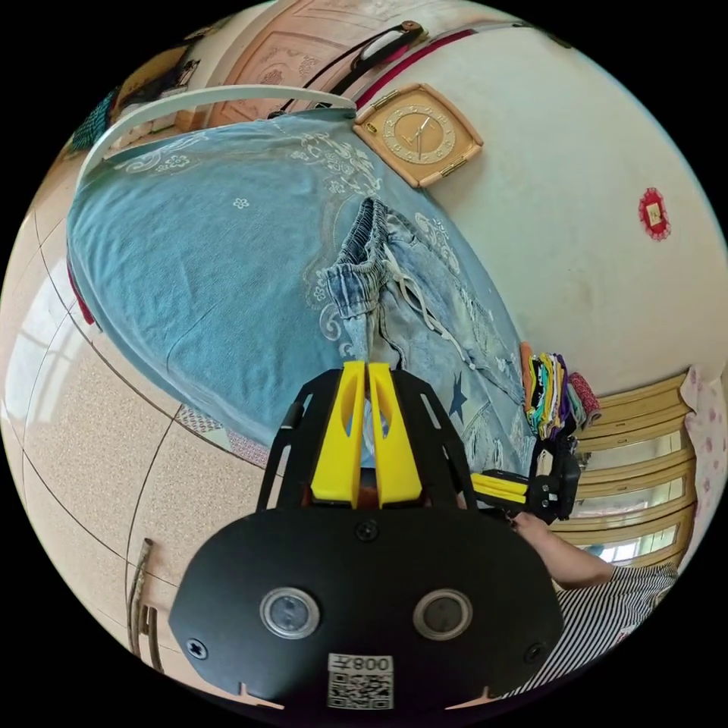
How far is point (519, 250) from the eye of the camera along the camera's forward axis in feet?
2.466

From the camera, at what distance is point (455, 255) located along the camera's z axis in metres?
0.670

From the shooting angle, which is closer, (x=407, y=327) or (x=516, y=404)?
(x=407, y=327)

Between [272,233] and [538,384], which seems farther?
[538,384]

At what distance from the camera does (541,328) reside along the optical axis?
3.373 feet

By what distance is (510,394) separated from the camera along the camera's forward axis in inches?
30.17

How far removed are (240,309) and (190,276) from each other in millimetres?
70

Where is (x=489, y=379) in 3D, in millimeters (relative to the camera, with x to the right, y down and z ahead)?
(390, 26, 614)

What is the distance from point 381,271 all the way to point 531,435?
1.228m

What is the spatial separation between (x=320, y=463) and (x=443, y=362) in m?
0.379

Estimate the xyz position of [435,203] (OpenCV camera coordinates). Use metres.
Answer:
(0.284, -0.696, 0.697)

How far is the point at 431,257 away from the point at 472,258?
45.4cm

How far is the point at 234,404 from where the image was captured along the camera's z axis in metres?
0.204

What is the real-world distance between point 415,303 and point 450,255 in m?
0.406

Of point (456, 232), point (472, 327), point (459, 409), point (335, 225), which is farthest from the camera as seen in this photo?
point (456, 232)

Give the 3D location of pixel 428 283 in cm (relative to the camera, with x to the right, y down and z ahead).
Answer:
(13.5, -19.3, 43.9)

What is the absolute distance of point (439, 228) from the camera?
644mm

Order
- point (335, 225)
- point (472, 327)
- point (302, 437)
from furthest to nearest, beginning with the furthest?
point (472, 327), point (335, 225), point (302, 437)

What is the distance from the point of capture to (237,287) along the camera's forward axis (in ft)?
0.662

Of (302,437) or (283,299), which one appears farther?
(283,299)

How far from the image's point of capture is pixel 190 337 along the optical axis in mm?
169

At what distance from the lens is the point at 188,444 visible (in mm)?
515

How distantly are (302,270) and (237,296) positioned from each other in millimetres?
98
